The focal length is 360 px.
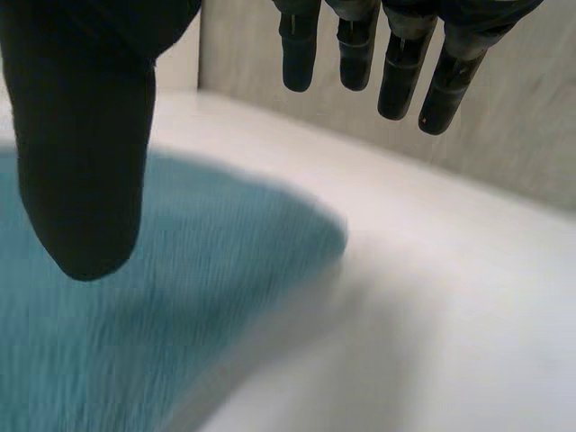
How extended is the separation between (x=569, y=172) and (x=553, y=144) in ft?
0.137

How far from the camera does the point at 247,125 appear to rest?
2.135ft

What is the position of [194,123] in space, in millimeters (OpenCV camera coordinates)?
(-158, -157, 624)

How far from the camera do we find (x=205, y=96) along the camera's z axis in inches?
31.08

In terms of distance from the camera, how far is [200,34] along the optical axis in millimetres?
801

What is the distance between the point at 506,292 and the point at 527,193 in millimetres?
260

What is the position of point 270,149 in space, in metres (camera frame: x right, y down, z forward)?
(-0.023, -0.100, 0.562)

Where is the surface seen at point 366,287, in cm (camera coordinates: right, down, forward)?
(6.5, 5.9, 28.1)

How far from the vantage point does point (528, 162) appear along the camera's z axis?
490mm

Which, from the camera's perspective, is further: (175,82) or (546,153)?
(175,82)

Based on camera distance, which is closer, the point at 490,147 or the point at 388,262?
the point at 388,262

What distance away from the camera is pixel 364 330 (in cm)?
24.2

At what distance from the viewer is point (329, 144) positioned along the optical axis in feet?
2.021

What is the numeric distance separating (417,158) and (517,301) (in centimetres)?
32.7

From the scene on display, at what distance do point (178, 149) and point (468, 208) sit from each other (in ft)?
1.356

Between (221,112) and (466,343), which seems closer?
(466,343)

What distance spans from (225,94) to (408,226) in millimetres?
582

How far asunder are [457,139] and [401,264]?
0.305 metres

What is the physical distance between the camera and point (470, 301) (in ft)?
0.958

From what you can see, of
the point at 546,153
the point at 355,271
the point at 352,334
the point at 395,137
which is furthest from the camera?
the point at 395,137

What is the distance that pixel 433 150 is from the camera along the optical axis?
1.855 ft

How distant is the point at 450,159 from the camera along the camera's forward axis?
55.3 cm

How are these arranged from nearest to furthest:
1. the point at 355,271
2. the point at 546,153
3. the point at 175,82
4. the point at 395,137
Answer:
the point at 355,271
the point at 546,153
the point at 395,137
the point at 175,82
